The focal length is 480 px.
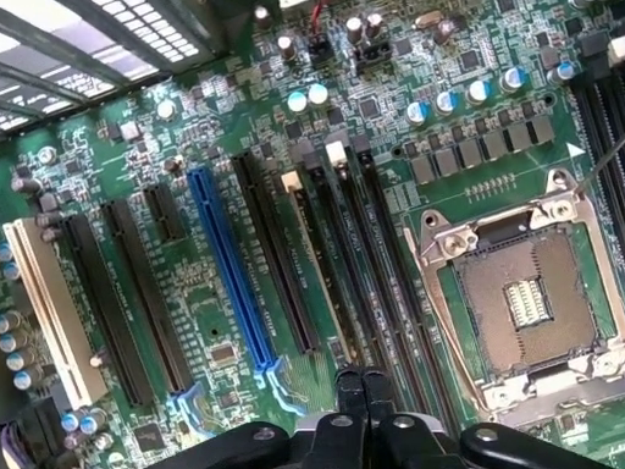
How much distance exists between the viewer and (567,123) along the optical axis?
7.84 inches

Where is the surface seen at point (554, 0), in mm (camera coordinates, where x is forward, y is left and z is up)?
(197, -100, 97)

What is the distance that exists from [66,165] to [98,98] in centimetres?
3.4

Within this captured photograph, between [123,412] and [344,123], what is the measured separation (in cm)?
16.6

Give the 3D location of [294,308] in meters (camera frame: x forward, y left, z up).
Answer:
(0.204, 0.007, -0.031)

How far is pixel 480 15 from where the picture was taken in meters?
0.200

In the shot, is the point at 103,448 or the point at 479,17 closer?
the point at 479,17

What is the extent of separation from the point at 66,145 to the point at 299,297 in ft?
0.409

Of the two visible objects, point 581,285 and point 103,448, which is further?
point 103,448

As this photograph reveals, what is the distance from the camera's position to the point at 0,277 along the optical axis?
0.730 ft

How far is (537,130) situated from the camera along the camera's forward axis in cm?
19.4

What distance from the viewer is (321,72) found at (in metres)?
0.206

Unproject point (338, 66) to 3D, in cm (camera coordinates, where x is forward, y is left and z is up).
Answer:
(20.6, -1.1, 7.1)

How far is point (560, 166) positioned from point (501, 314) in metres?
0.068

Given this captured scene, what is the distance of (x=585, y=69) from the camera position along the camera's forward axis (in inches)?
7.78

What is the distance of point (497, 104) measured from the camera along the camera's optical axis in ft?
0.660

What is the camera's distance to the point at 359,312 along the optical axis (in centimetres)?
20.8

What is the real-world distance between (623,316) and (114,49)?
0.229m

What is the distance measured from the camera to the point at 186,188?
21.4cm

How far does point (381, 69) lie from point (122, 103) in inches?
4.49
